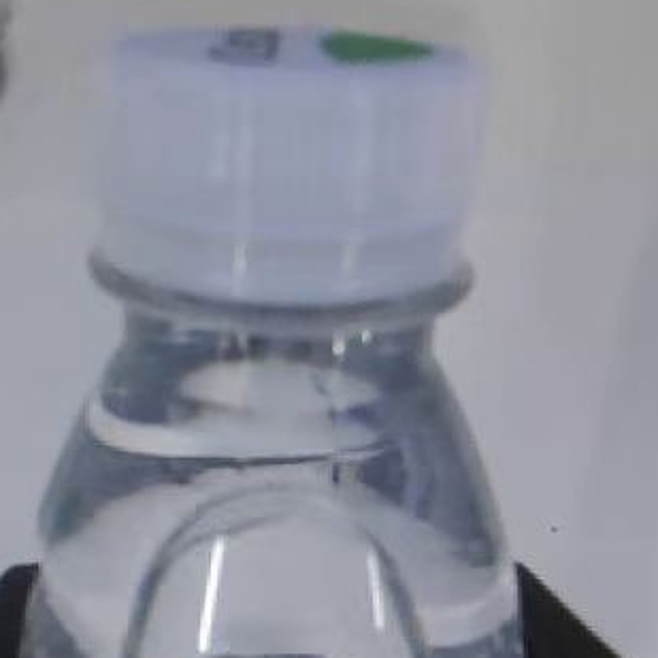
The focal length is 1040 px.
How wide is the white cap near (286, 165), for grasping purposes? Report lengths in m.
0.097 meters.
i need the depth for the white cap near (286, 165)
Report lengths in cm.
27.5 centimeters.
